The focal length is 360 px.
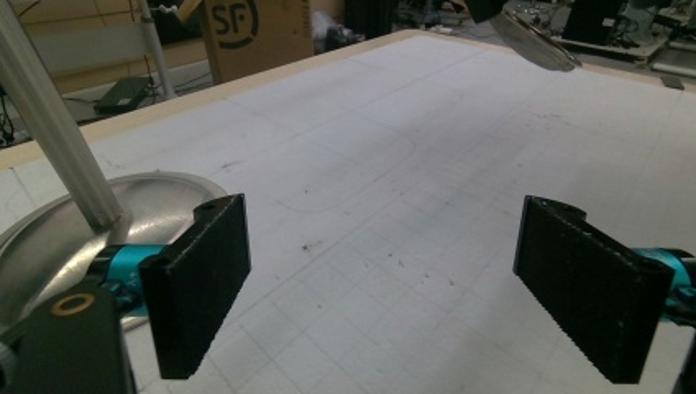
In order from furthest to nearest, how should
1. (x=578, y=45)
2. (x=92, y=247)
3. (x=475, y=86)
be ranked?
(x=578, y=45), (x=475, y=86), (x=92, y=247)

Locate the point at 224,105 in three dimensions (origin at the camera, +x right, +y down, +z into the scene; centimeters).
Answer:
(-14.0, -10.3, 40.1)

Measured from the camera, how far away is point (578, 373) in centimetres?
16.0

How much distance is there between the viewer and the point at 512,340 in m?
0.173

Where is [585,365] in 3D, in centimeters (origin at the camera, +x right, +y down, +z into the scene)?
(11.0, 7.8, 16.4)

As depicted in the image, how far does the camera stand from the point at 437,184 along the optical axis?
0.281 metres

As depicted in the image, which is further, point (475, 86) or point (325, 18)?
point (325, 18)

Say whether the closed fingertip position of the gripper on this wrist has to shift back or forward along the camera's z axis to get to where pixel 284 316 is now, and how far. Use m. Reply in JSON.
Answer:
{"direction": "forward", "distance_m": 0.069}

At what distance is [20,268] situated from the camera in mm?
194

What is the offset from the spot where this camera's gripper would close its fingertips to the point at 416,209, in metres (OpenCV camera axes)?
(0.039, 0.001, 0.142)

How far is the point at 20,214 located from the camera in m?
0.246

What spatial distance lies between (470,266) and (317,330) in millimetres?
98

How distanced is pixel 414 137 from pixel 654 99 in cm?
33.5

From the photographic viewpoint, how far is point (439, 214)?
0.824ft

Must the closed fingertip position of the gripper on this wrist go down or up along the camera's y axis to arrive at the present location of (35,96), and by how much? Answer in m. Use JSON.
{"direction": "up", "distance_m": 0.056}

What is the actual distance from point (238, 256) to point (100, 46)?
5.066ft

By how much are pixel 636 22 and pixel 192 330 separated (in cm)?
354.8

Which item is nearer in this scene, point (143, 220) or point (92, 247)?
point (92, 247)

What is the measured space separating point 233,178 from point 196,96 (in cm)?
19.8

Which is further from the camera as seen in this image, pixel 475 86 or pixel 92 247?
pixel 475 86

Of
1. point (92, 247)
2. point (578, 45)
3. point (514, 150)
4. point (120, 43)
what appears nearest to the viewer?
point (92, 247)

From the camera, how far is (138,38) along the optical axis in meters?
1.331

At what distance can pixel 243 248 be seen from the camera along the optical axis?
103 millimetres

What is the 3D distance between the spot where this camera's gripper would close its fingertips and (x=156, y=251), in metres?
0.063

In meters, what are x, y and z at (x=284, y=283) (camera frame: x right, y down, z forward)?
(-0.036, 0.048, 0.200)

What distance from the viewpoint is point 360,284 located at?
0.200 m

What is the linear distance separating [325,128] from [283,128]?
4.2 cm
